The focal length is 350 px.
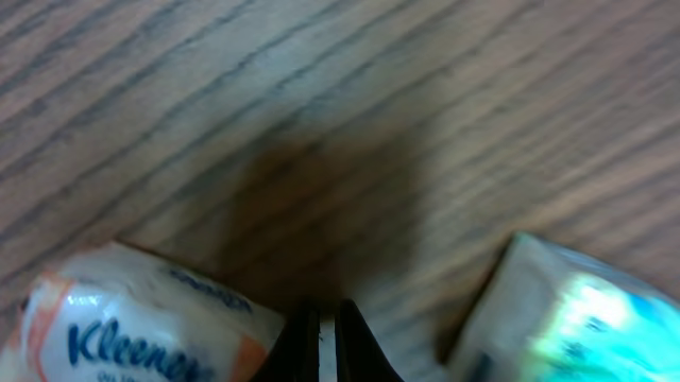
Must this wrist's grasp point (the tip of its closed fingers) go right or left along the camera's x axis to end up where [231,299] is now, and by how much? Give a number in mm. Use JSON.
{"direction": "left", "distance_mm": 27}

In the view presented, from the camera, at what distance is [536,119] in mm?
100

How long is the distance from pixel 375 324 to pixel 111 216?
0.080 metres

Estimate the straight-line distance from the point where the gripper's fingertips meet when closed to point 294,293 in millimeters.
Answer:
14

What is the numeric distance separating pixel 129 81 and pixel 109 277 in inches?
1.92

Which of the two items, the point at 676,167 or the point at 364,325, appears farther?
the point at 676,167

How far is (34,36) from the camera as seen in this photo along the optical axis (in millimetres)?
84

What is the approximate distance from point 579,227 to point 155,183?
0.125m

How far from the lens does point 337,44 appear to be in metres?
0.091

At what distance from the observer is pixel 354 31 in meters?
0.091

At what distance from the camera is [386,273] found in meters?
0.101

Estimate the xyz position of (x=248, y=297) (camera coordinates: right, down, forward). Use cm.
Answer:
(-2.5, 3.1, 9.7)

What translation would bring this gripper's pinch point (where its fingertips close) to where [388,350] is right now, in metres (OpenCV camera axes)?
(0.016, 0.014, 0.010)

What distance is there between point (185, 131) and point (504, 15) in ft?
0.303

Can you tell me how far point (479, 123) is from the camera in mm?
98

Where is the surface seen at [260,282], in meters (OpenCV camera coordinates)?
(-0.022, 0.026, 0.097)

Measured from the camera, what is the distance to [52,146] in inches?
3.43

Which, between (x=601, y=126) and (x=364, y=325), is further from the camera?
(x=601, y=126)

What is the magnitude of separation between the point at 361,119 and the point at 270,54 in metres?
0.029

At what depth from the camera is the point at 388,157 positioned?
0.097 m

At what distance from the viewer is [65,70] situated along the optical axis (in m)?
0.085

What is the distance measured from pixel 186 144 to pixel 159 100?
0.013 metres

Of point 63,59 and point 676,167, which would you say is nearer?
point 63,59

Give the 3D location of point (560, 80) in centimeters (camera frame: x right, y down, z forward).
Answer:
(6.5, -3.2, 9.9)
